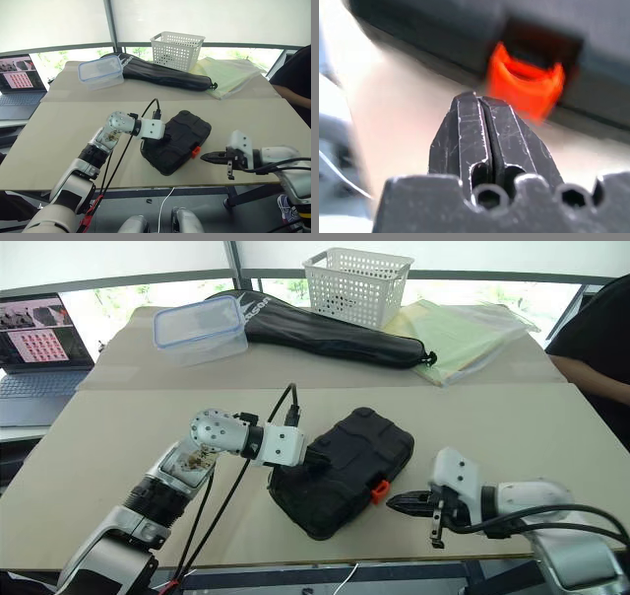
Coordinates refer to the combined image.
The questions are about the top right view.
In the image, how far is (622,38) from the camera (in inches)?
4.55

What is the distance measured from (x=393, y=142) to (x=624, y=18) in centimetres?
13.3

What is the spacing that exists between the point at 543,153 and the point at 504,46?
0.072m

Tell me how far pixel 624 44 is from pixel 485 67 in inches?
2.37

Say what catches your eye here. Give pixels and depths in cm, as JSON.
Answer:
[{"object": "latch", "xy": [525, 83], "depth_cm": 11.7}]

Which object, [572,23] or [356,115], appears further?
[356,115]

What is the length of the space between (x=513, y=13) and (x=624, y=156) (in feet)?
0.356

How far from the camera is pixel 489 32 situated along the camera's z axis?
122 mm

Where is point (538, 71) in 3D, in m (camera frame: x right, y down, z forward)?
(0.028, -0.020, 0.122)

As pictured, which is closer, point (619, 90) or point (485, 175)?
point (485, 175)

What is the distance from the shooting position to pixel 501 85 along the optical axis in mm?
125

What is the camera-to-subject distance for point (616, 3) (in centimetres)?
12.4

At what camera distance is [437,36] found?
136 millimetres

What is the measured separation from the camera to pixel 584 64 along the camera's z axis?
0.112m

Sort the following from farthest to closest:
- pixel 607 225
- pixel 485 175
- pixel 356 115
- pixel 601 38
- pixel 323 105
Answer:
pixel 323 105
pixel 356 115
pixel 601 38
pixel 485 175
pixel 607 225

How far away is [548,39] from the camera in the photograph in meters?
0.119

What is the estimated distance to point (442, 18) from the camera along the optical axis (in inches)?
5.01

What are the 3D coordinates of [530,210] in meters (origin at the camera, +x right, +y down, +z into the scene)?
(0.009, 0.014, 0.045)
